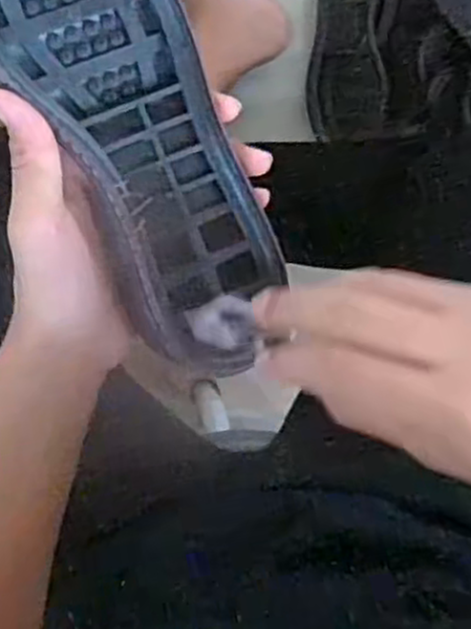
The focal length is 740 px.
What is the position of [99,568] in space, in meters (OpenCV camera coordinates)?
(-0.073, 0.131, 0.414)

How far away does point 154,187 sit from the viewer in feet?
1.08

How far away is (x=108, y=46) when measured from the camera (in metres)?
0.32

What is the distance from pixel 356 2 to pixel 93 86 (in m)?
0.61

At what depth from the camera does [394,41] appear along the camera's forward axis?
0.81 meters

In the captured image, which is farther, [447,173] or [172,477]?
[447,173]

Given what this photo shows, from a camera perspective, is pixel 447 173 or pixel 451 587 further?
pixel 447 173

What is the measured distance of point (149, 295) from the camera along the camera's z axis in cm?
32.6

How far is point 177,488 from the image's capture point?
44.4cm

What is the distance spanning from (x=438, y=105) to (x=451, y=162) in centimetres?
6.3

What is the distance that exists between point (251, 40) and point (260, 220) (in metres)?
0.55

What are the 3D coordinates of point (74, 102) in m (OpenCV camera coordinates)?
(-0.072, -0.095, 0.318)

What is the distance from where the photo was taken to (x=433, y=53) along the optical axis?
76.7 cm

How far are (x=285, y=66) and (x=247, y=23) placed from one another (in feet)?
0.22

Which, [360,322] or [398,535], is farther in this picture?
[398,535]

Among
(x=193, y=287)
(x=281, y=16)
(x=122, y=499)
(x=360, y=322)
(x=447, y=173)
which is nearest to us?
(x=360, y=322)

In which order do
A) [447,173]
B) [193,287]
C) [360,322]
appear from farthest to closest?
[447,173], [193,287], [360,322]

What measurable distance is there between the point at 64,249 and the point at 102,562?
19.0cm

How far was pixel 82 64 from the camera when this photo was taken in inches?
12.46

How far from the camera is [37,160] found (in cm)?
29.4

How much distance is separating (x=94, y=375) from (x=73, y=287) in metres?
0.05

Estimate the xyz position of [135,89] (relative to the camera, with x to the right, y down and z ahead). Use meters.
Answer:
(-0.046, -0.104, 0.330)

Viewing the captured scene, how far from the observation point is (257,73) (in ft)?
2.79
